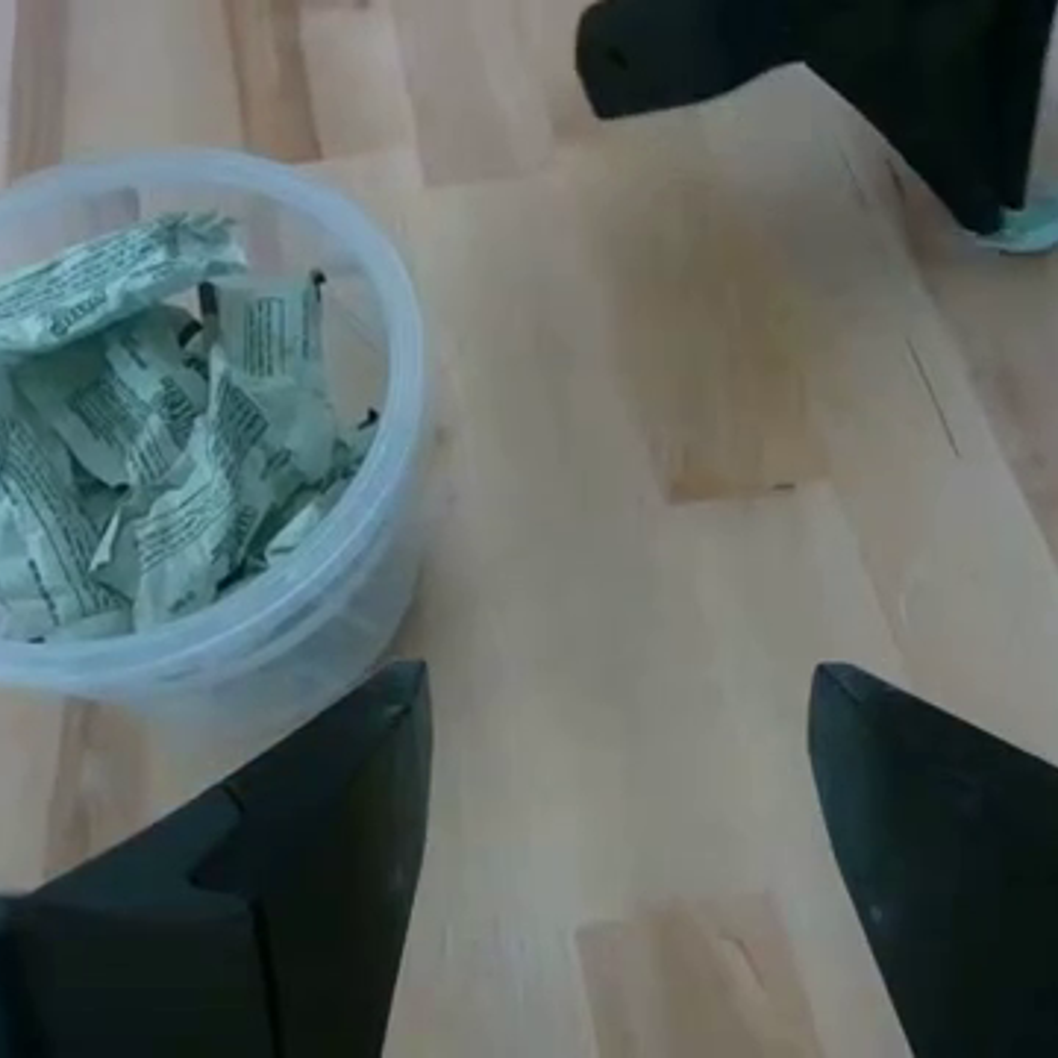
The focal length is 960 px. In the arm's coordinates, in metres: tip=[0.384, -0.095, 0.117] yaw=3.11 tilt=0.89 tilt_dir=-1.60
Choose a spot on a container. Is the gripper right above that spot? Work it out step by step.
Container: pixel (257, 659)
Spot straight below the gripper: (593, 893)
Error right in the image: about -0.057 m
Error up in the image: about 0.023 m
Image right, in the arm's axes = (cos(yaw), sin(yaw)) = (cos(3.11), sin(3.11)) = (-1.000, 0.032)
Image up, in the arm's axes = (-sin(yaw), cos(yaw)) = (-0.032, -1.000)
Move = error right * image right + error up * image up = -0.057 * (-1.000, 0.032) + 0.023 * (-0.032, -1.000) = (0.056, -0.025) m
Target = tip + move = (0.384, -0.095) + (0.056, -0.025) = (0.440, -0.120) m
Distance to move = sqrt(0.056^2 + (-0.025)^2) = 0.061 m
Lined up (within 0.02 m)? 0.061 >= 0.02, so no
